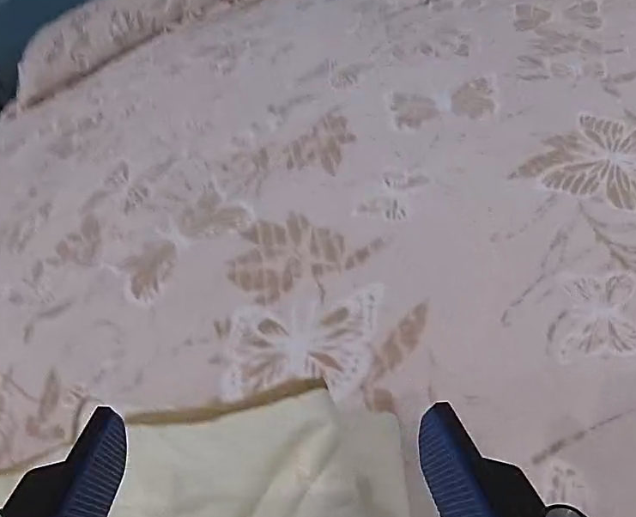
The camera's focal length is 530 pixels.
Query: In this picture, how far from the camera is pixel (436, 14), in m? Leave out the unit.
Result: 0.736
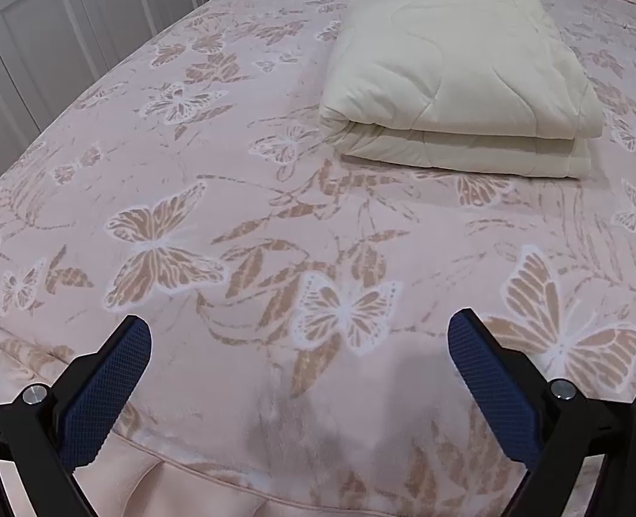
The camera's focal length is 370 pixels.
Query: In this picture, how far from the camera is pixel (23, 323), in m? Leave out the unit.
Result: 0.238
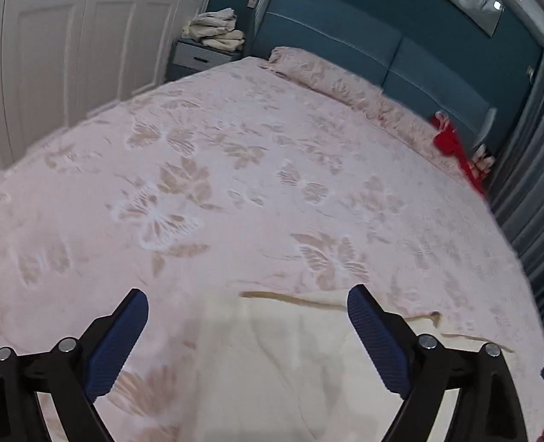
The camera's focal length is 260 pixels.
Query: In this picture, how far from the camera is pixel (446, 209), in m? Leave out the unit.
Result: 0.829
